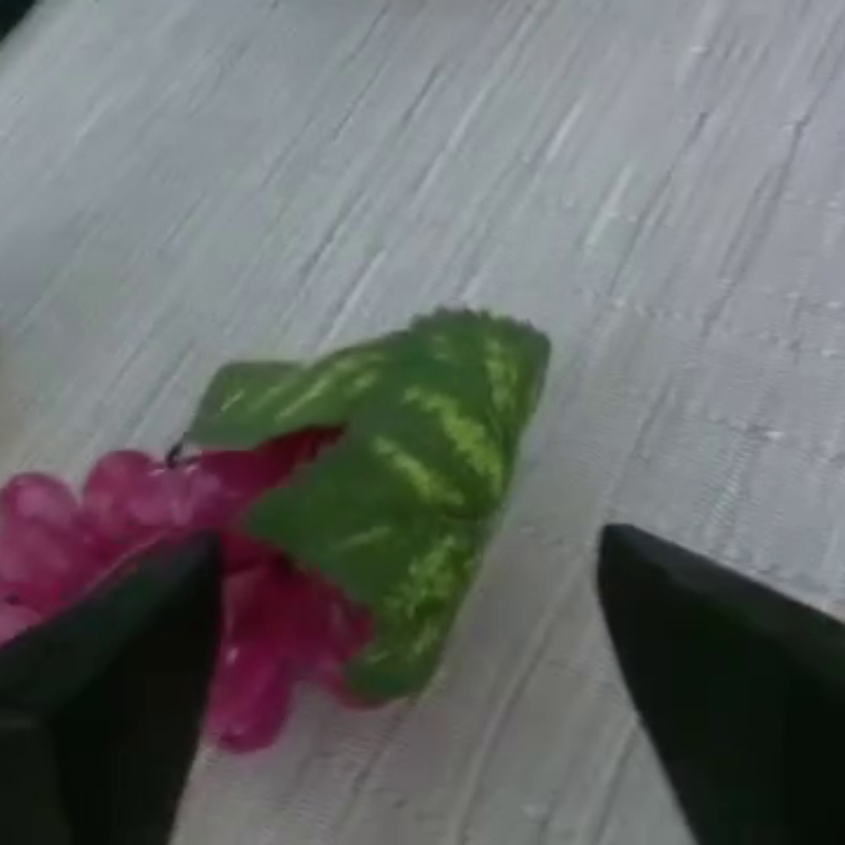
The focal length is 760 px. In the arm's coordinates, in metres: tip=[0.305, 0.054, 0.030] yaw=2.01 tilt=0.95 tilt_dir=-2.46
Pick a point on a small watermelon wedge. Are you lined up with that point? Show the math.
Small watermelon wedge: pixel (390, 480)
Where the gripper would land if lowered straight down: (423, 580)
Error right in the picture ≈ -0.002 m
Error up in the picture ≈ 0.012 m
Picture right, in the arm's axes = (cos(yaw), sin(yaw)) = (cos(2.01), sin(2.01)) = (-0.425, 0.905)
Picture up, in the arm's axes = (-sin(yaw), cos(yaw)) = (-0.905, -0.425)
Move = error right × picture right + error up × picture up = -0.002 × (-0.425, 0.905) + 0.012 × (-0.905, -0.425) = (-0.010, -0.007) m
Goal = tip + move = (0.305, 0.054) + (-0.010, -0.007) = (0.295, 0.047) m
Length of the move = √((-0.010)² + (-0.007)²) = 0.012 m
Lined up (within 0.02 m)? 0.012 < 0.02, so yes
